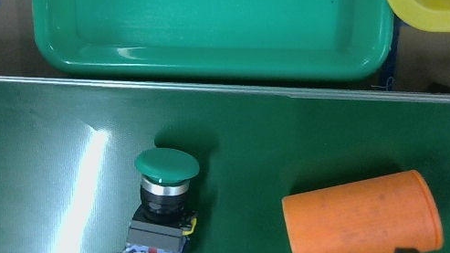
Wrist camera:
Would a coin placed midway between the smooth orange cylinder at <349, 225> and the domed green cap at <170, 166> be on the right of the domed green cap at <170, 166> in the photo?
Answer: yes
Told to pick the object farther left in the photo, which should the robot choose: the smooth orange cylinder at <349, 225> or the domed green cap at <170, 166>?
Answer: the domed green cap
